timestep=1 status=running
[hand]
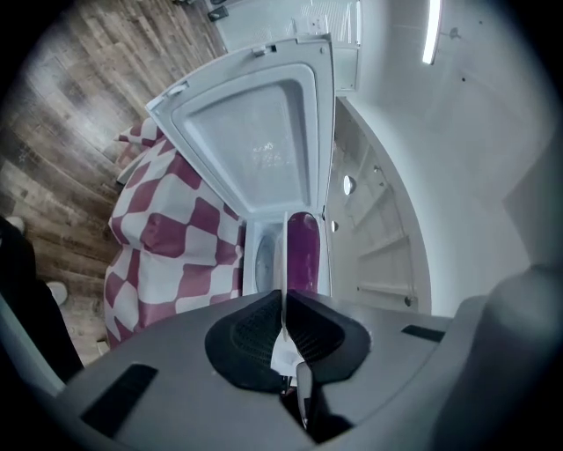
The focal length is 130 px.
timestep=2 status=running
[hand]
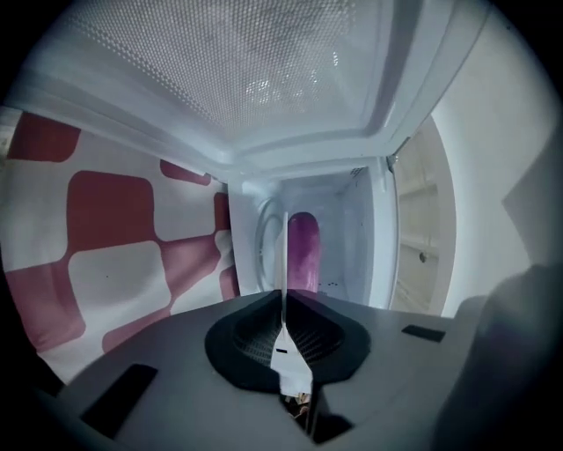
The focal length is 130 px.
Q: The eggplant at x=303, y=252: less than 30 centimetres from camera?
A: Yes.
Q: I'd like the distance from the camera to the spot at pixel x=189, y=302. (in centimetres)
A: Around 12.8 centimetres.
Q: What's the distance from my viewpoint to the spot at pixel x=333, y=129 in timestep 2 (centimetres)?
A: 9.7 centimetres.
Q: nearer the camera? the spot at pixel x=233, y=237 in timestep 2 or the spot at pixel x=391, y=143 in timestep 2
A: The spot at pixel x=391, y=143 in timestep 2, by the look of it.
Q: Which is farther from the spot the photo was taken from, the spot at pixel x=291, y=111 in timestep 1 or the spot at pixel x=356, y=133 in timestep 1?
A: The spot at pixel x=356, y=133 in timestep 1 is further.
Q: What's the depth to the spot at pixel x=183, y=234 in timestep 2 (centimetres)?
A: The spot at pixel x=183, y=234 in timestep 2 sits about 13.7 centimetres away.
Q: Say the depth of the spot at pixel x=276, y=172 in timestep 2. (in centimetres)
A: The camera is 17.0 centimetres from the spot at pixel x=276, y=172 in timestep 2.
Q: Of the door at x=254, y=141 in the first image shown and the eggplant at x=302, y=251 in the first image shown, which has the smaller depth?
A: Closer: the eggplant
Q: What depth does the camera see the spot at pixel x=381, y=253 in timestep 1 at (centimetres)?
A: About 328.7 centimetres from the camera.
